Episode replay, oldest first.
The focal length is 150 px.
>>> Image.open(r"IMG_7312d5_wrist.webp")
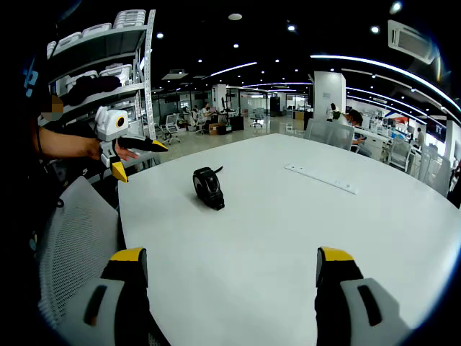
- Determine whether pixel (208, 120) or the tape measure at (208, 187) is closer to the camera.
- the tape measure at (208, 187)
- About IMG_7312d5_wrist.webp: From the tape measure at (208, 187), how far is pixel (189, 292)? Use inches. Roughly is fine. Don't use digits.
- nine inches
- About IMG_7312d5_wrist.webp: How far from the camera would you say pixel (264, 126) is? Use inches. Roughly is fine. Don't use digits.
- two hundred three inches
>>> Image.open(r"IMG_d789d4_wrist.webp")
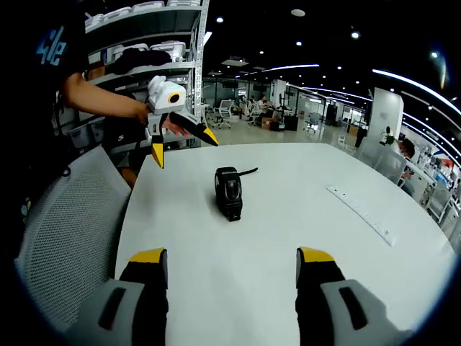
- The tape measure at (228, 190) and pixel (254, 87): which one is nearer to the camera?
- the tape measure at (228, 190)
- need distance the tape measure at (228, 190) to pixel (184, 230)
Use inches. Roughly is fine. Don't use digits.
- five inches
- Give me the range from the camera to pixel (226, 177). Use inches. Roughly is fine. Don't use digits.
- twelve inches
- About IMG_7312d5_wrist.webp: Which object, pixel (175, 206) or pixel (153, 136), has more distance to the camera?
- pixel (153, 136)
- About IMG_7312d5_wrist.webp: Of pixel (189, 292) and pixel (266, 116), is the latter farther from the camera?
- yep
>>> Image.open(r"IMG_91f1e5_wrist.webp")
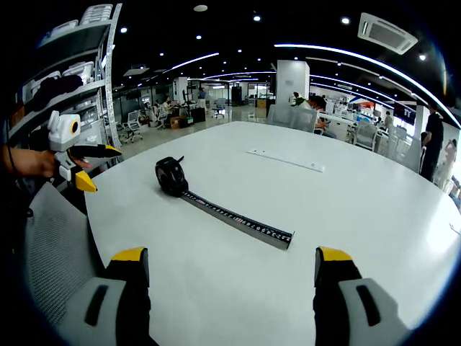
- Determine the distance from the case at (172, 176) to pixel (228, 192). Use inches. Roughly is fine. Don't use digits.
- five inches
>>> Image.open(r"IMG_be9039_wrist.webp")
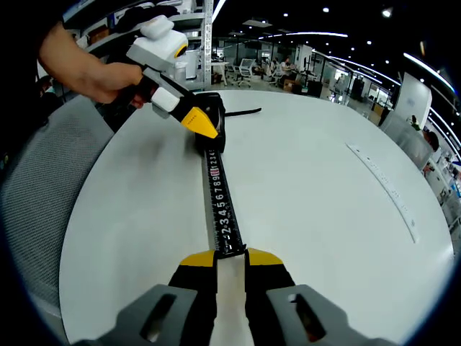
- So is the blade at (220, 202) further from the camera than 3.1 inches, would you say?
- yep
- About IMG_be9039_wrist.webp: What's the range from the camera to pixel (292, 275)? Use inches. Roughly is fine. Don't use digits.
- four inches
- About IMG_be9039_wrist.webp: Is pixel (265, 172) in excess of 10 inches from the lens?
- nope
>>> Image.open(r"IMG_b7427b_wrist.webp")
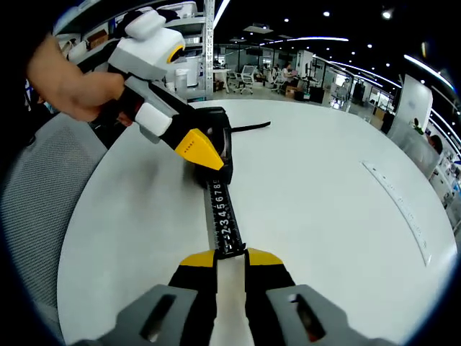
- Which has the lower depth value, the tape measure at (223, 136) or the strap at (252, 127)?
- the tape measure
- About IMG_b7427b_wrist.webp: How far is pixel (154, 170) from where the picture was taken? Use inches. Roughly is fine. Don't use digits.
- eight inches
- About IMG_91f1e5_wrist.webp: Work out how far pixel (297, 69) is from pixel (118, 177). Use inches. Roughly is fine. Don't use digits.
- two hundred fifty-four inches
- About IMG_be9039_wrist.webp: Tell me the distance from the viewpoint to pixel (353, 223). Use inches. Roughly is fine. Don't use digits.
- six inches
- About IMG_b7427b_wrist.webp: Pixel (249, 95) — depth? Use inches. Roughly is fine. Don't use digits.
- one hundred forty-six inches
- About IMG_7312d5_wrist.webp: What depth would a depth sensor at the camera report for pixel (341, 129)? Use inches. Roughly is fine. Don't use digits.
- thirty-eight inches
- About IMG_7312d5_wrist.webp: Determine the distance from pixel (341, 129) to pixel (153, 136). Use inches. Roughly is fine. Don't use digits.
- fifty-seven inches
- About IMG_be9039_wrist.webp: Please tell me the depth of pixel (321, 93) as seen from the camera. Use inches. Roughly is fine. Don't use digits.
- one hundred fifty-five inches
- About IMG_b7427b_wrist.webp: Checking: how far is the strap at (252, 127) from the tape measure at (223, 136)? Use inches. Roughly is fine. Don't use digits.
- seven inches
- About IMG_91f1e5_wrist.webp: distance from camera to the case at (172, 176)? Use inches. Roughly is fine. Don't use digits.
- thirteen inches
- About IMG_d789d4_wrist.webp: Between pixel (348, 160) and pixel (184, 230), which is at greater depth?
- pixel (348, 160)
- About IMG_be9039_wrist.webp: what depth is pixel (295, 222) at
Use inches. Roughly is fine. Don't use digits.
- six inches
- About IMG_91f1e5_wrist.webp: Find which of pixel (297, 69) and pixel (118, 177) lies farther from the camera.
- pixel (297, 69)
